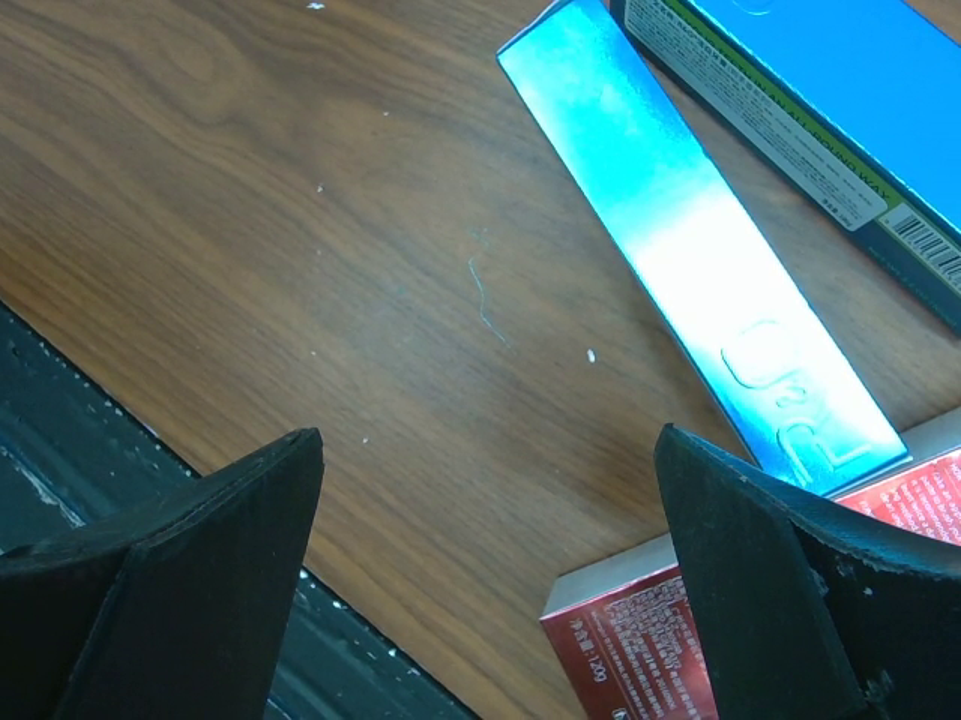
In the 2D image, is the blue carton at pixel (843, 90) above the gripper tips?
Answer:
yes
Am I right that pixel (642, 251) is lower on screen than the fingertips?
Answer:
no
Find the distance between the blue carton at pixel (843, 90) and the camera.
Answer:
17.9 centimetres
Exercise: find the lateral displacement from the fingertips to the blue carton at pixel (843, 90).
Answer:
10.9 centimetres right
